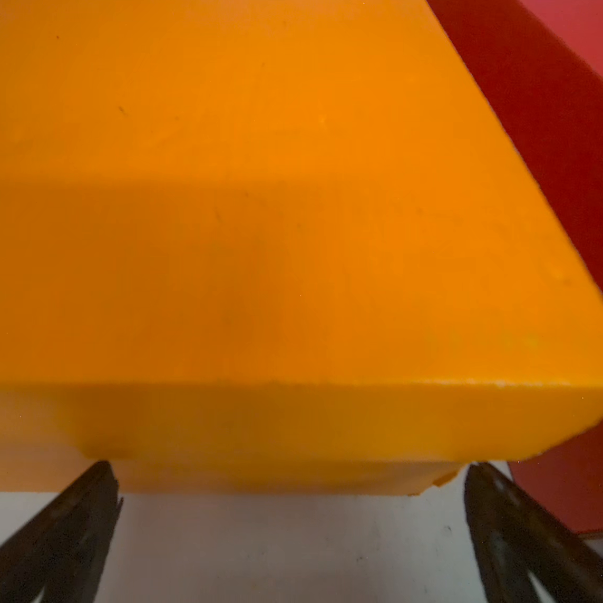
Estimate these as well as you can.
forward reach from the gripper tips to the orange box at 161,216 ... 1.3 cm
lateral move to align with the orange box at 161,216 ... 2.7 cm left
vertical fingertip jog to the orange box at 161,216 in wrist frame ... 6.5 cm up
